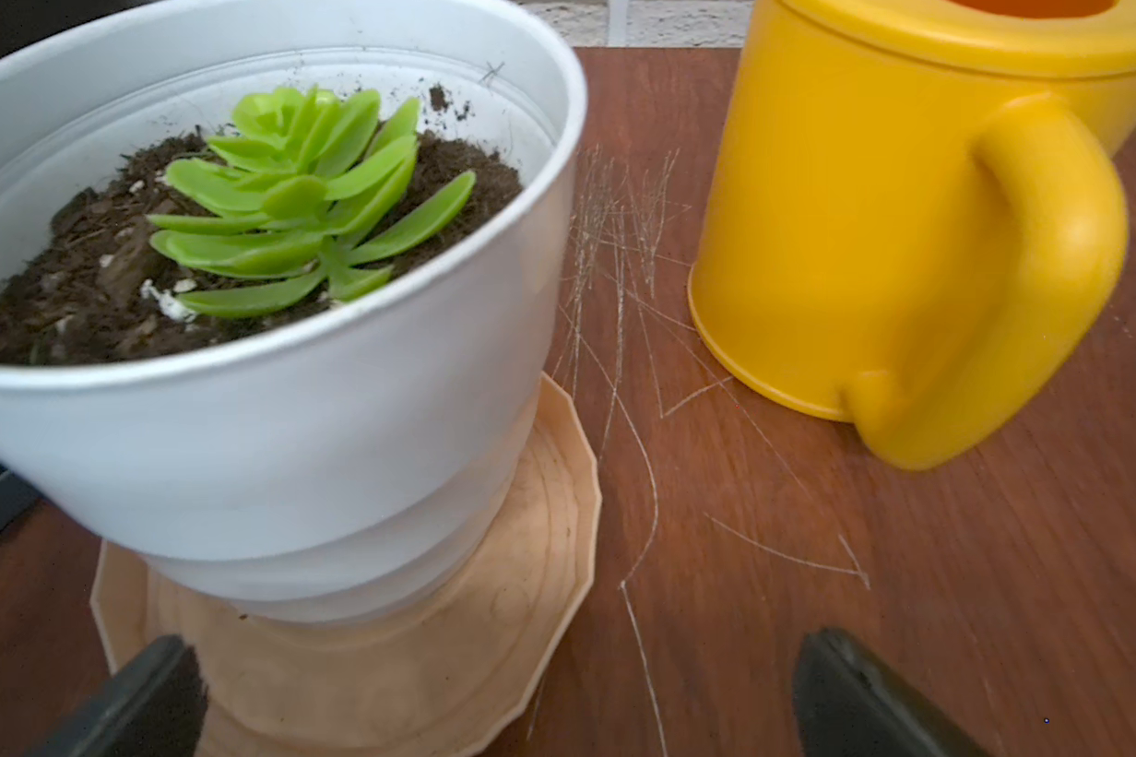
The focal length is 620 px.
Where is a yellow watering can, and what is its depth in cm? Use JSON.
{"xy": [978, 23], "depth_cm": 12.7}
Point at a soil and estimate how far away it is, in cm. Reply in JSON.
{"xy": [75, 312], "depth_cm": 11.8}
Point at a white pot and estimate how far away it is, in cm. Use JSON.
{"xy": [296, 461], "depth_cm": 8.6}
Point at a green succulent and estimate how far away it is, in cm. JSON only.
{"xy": [284, 181], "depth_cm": 11.3}
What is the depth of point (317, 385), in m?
0.08
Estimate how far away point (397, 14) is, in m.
0.15
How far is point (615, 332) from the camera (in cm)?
23.5
